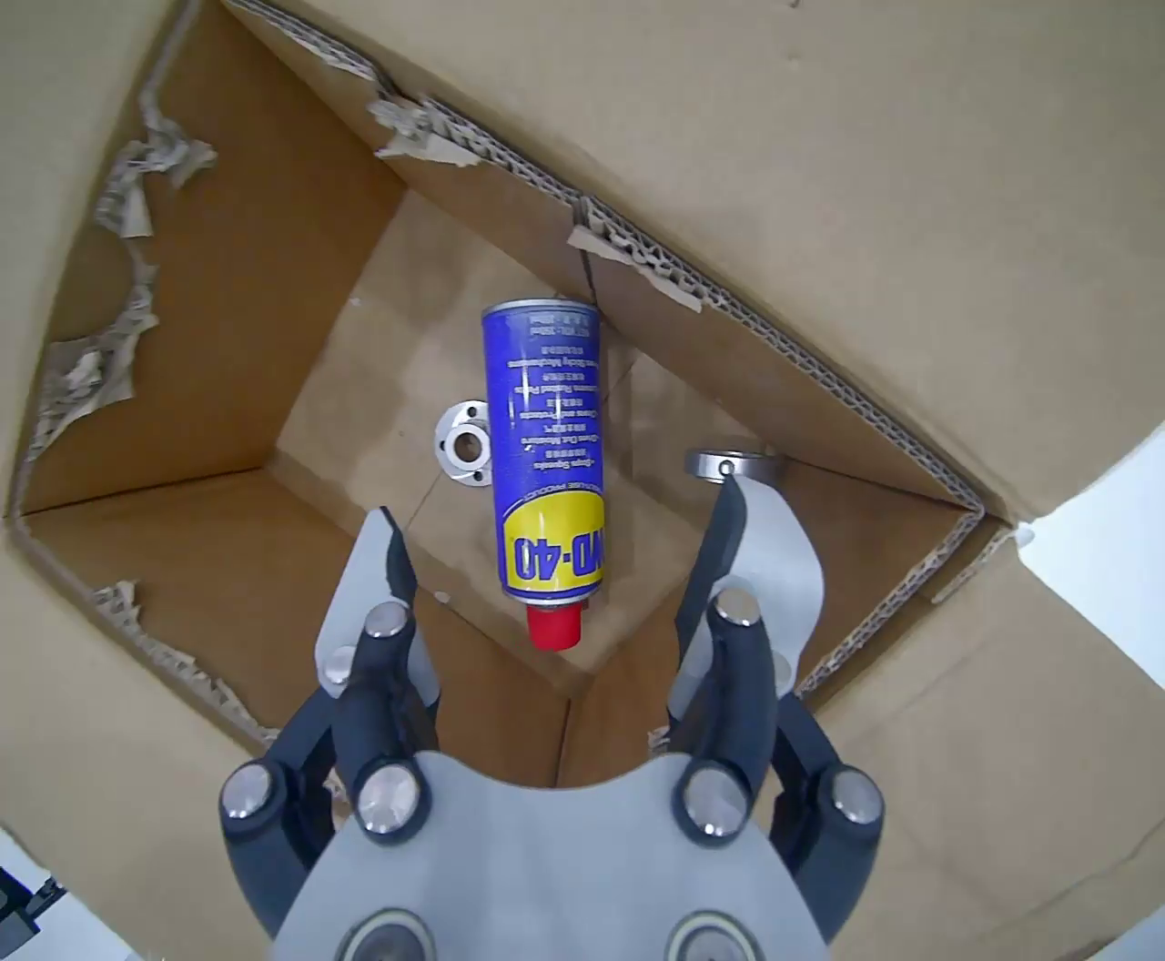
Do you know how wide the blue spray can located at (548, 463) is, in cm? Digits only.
6.2

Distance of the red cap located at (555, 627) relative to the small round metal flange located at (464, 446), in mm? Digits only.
129

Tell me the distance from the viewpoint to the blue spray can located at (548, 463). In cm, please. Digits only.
23.2

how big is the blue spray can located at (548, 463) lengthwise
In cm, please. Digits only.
19.7

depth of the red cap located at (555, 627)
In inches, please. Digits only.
10.1

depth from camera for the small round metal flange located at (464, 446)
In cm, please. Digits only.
29.4

